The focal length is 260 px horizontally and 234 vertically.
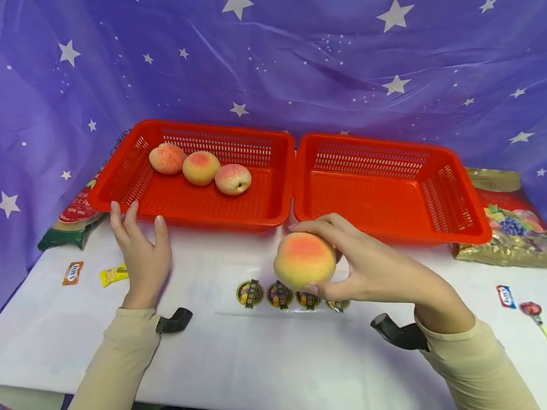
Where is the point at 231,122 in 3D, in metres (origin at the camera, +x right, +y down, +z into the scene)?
(-0.099, -0.216, 0.612)

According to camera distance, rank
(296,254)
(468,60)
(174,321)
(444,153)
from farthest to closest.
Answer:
(444,153), (468,60), (174,321), (296,254)

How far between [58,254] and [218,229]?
0.968ft

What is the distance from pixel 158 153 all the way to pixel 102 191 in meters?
0.151

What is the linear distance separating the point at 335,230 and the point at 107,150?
587 millimetres

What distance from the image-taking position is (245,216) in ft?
1.840

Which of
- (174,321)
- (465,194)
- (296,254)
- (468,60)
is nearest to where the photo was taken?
(296,254)

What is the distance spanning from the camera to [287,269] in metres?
0.288

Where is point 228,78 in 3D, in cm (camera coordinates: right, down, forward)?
(-9.0, -28.0, 51.9)

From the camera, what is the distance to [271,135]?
576 mm

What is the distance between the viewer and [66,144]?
0.503 m

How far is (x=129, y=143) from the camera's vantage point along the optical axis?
0.526 meters

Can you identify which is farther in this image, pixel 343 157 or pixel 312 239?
pixel 343 157

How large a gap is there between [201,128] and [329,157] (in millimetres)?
306

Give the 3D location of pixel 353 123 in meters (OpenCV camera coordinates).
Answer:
(0.178, -0.201, 0.580)

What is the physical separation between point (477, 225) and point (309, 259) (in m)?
0.378

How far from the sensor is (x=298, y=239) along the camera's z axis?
29.4 cm

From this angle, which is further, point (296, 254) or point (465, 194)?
point (465, 194)

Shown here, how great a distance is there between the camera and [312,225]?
29.8 cm

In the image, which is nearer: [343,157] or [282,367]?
[282,367]

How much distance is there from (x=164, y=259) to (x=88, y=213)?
0.220 m

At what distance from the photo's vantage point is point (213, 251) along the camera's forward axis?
0.511 metres

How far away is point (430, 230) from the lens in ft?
1.830
